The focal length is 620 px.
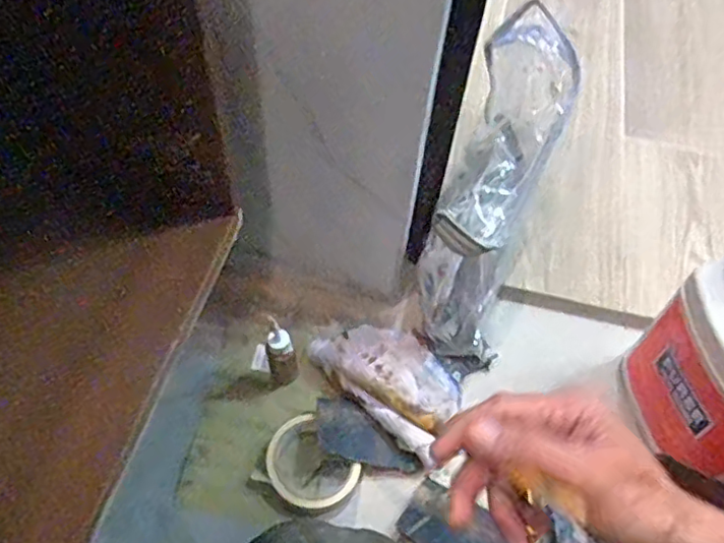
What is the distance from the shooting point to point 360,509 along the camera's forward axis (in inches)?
24.41

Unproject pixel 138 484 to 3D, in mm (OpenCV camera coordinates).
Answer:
(-228, 218, 619)

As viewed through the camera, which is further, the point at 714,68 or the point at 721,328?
the point at 714,68

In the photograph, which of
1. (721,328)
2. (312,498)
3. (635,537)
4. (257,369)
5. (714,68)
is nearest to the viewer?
(635,537)

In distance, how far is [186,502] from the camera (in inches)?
24.45

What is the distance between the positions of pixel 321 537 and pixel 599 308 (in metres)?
0.449

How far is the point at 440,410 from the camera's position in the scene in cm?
67.3

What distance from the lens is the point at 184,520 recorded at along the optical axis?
614 millimetres

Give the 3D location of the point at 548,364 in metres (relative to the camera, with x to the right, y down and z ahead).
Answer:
(0.232, 0.116, 0.785)

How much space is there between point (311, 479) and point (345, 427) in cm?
6.2

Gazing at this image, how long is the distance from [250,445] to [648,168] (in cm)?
65.2

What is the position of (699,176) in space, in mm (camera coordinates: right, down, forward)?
(480, -136, 909)

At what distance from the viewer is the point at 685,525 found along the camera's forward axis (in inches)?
12.13

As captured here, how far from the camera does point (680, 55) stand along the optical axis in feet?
3.501

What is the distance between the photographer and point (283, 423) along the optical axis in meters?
0.672

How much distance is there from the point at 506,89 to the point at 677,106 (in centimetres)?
45.0

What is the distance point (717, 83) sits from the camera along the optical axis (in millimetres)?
1038

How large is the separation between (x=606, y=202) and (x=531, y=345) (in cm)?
22.7

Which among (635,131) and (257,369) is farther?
(635,131)

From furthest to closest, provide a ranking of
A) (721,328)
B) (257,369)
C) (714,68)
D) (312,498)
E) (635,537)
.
(714,68) → (257,369) → (312,498) → (721,328) → (635,537)

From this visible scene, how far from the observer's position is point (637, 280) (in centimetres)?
79.3

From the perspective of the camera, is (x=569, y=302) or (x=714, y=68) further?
(x=714, y=68)

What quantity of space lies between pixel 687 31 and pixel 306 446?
0.974 m
